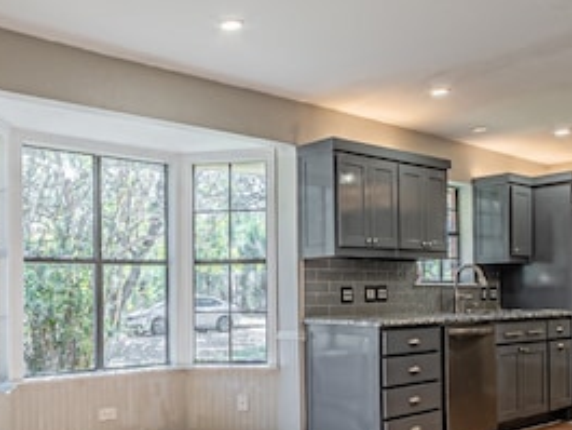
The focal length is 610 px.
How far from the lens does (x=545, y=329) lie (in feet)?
17.5

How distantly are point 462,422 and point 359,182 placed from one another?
183cm

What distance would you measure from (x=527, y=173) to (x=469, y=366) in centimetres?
296

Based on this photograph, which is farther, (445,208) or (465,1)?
(445,208)

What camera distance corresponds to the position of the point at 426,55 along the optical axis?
12.6 feet

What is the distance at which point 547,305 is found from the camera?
595 cm

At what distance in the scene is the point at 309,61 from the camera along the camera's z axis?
151 inches

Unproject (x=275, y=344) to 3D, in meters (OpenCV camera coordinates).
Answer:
(-0.09, 0.95, 4.38)

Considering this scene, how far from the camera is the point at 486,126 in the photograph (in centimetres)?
551

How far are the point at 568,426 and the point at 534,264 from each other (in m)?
1.50

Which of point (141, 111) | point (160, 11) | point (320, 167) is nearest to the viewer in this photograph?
point (160, 11)

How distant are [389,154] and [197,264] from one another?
1.62m

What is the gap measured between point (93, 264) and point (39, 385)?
912 mm

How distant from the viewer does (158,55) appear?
141 inches

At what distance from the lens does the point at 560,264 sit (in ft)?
19.4

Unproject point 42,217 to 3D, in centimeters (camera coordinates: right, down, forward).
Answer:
(-162, 2, 388)

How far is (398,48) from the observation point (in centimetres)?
372

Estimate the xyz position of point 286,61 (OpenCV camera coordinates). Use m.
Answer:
(-0.03, -0.88, 3.81)

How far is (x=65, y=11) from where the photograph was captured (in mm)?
2955

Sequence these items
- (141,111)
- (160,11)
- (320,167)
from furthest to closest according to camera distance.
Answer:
(320,167)
(141,111)
(160,11)

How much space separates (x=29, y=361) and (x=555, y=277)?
15.2 feet

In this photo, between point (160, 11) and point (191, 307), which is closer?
point (160, 11)
